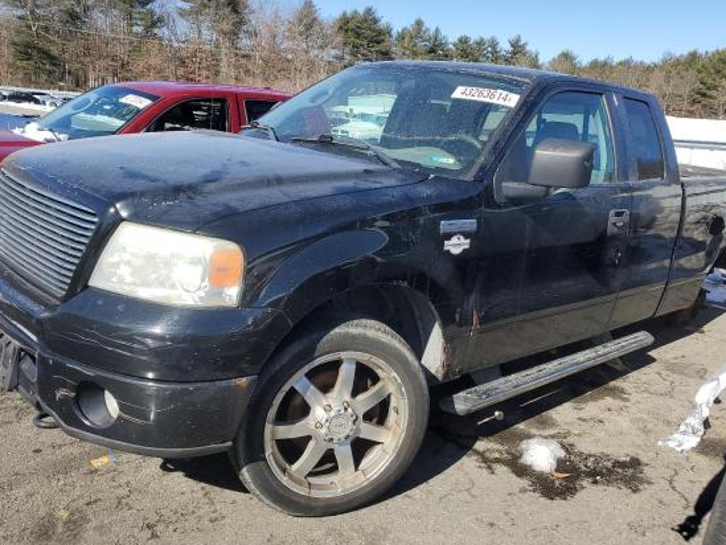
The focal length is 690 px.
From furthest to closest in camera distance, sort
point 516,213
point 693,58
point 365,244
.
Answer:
point 693,58
point 516,213
point 365,244

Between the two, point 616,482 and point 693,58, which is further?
point 693,58

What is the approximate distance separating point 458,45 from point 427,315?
68.3 metres

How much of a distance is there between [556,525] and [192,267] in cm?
193

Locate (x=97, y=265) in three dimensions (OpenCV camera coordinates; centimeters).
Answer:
(-94, -3, 245)

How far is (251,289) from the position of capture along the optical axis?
7.83ft

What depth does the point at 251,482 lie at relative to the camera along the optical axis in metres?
2.65

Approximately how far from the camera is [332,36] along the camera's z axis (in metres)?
50.6

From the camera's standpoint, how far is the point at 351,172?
300cm

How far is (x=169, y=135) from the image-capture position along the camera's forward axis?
360cm

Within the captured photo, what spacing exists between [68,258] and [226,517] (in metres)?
1.23

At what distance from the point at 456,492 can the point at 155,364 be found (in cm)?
161

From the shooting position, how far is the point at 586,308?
12.8 feet

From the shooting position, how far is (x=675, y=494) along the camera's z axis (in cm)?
335

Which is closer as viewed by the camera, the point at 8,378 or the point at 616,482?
the point at 8,378

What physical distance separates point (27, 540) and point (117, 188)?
4.53ft

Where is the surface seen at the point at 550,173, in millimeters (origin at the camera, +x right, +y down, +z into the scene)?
(857, -450, 3119)

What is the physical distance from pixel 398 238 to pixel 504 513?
1335mm

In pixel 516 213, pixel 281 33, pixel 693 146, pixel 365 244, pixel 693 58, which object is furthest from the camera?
pixel 693 58

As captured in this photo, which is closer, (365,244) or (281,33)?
(365,244)

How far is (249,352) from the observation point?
2392 mm

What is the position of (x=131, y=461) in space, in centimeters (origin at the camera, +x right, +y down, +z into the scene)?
(-109, 88, 326)

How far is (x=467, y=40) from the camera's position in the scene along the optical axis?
222ft
